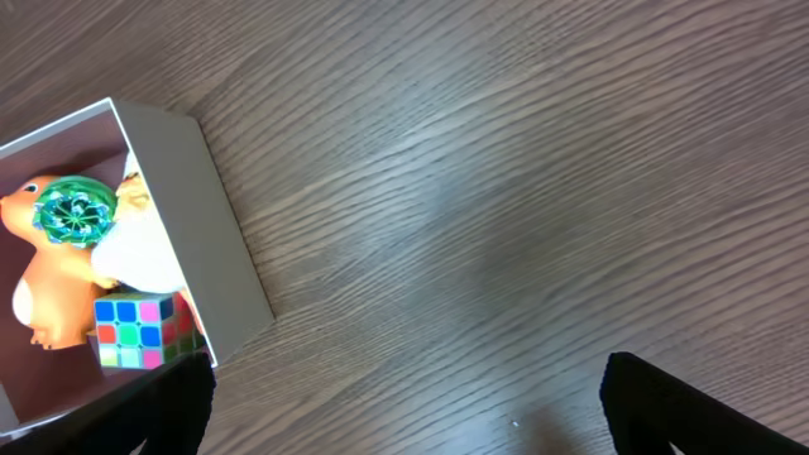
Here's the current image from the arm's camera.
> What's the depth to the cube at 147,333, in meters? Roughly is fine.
about 0.32 meters
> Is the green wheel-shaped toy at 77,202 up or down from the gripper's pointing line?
down
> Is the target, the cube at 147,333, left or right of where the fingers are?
left
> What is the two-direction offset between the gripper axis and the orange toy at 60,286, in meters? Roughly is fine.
left 0.27 meters, down 0.10 meters
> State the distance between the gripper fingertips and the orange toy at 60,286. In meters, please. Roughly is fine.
about 0.35 meters
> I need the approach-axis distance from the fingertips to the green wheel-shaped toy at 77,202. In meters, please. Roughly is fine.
about 0.21 meters
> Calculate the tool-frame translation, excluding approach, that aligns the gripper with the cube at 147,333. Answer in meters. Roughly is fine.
left 0.20 meters, down 0.14 meters
